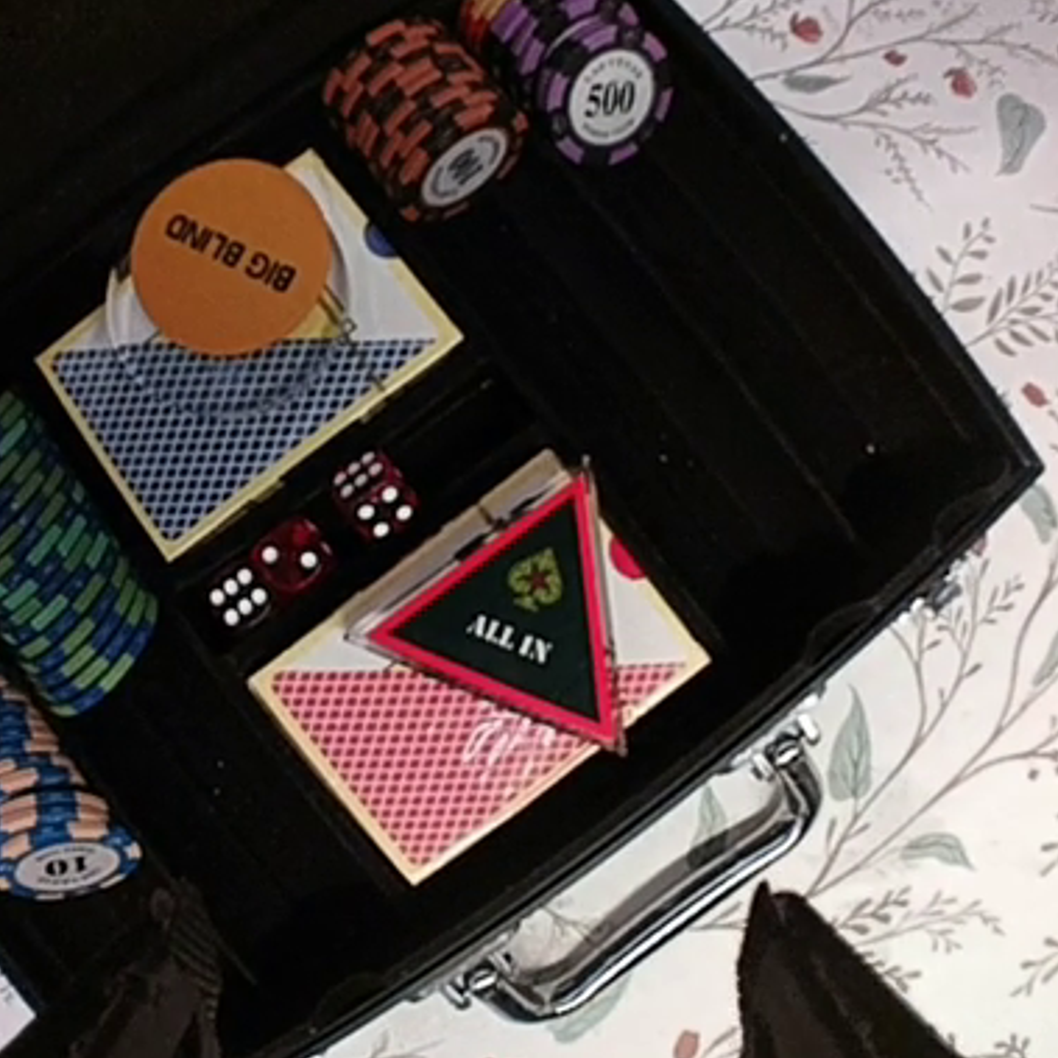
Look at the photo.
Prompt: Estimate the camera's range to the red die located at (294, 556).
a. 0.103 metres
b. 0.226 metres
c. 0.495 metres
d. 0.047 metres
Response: b

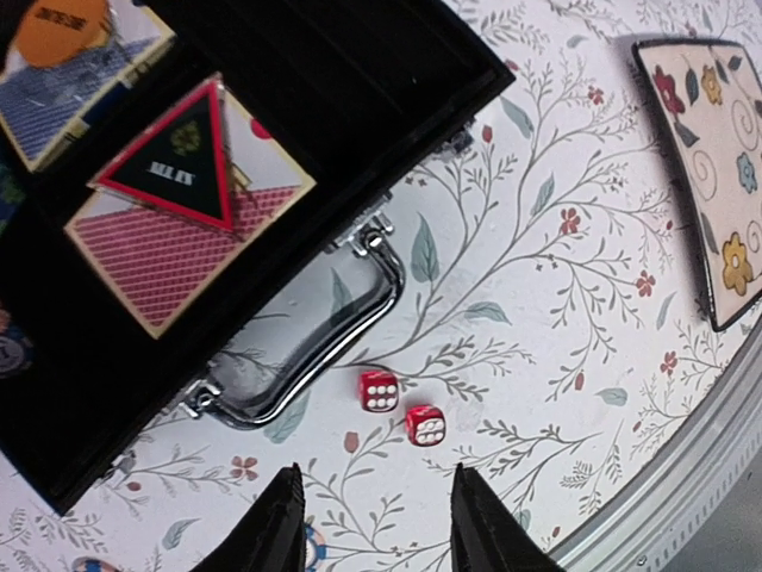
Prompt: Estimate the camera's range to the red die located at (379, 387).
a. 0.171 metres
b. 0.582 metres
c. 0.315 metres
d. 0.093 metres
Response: a

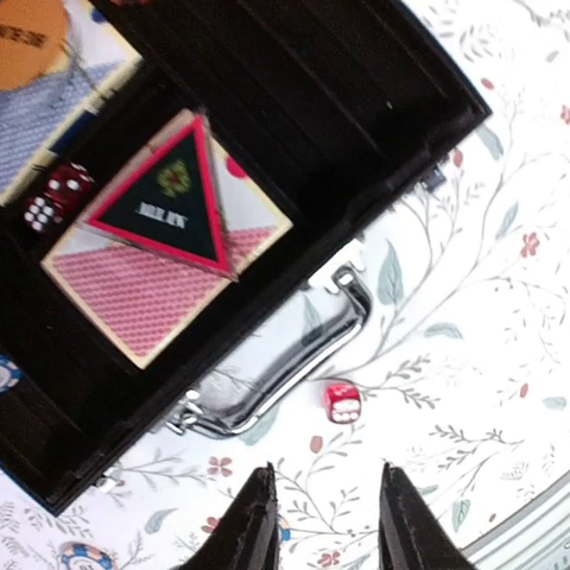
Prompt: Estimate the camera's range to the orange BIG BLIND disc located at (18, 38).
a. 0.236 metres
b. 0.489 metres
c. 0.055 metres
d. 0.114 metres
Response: d

